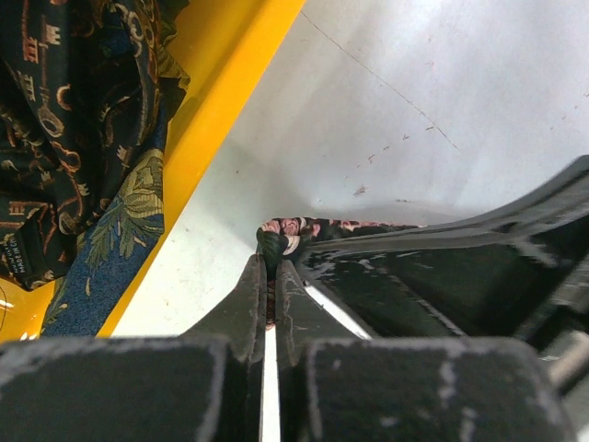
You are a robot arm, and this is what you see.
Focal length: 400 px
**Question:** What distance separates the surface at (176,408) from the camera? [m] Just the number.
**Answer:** 0.035

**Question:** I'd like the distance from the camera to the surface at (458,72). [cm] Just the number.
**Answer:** 24.7

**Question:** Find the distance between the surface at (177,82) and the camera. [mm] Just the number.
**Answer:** 152

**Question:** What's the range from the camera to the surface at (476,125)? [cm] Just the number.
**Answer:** 25.9

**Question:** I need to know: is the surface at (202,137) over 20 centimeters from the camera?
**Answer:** nope

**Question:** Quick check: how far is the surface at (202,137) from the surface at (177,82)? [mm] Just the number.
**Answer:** 43

